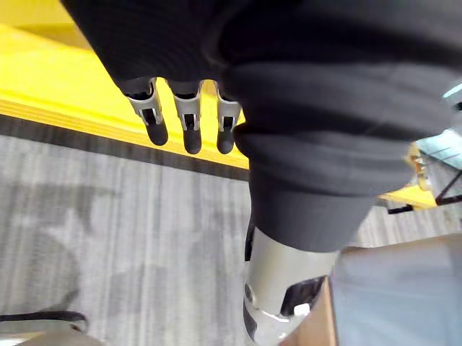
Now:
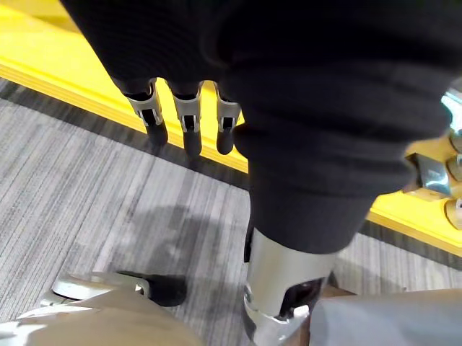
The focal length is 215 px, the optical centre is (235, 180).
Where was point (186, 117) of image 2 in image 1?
on the gripper
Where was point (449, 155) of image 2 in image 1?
hidden
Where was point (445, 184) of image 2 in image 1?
hidden
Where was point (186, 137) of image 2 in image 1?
on the gripper
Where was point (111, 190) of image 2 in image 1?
[132, 211]
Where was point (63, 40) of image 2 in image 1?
[70, 60]
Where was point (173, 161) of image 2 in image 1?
[178, 167]
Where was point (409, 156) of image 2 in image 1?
hidden
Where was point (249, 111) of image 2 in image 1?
on the gripper
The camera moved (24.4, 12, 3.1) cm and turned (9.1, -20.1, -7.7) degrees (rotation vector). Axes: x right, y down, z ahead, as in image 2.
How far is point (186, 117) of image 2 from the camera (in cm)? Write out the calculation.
Same point in image 1: it moves with the camera, so can't triangulate
Depth by eye ≈ 15.3 cm
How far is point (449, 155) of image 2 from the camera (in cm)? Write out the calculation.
Same point in image 1: hidden, so can't triangulate
Depth by eye ≈ 72.1 cm
